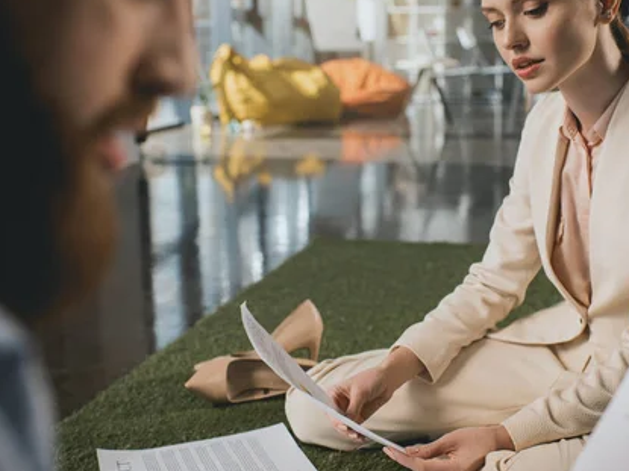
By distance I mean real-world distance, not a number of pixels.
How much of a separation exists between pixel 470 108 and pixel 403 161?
13.0 feet

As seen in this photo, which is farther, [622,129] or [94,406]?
[94,406]

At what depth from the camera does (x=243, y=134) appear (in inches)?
261

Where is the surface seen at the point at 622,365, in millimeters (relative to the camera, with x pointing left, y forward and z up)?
(-350, 1096, -148)

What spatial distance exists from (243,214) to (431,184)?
3.31 feet

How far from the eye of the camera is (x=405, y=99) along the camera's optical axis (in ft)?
25.8

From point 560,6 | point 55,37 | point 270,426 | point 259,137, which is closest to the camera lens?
point 55,37

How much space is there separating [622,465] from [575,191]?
0.81 m

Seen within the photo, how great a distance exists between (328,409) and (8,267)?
767mm

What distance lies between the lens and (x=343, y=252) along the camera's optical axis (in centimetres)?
298

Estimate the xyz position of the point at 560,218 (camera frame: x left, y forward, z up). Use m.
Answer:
(-0.33, 1.32, 0.02)

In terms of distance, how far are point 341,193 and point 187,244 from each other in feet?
3.48

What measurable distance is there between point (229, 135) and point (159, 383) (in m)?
4.78

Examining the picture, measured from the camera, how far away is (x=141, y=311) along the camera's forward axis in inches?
94.9

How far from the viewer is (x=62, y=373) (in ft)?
6.51

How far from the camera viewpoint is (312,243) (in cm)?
312

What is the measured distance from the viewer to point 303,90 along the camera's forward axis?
701 cm

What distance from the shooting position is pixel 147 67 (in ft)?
0.99

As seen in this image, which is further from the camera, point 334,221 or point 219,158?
point 219,158

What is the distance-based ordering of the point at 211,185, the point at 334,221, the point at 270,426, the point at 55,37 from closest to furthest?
1. the point at 55,37
2. the point at 270,426
3. the point at 334,221
4. the point at 211,185

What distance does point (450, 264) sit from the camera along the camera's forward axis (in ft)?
9.14

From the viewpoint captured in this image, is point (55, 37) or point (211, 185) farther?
point (211, 185)

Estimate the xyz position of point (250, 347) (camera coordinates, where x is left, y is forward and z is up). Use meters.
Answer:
(0.14, 2.09, -0.24)
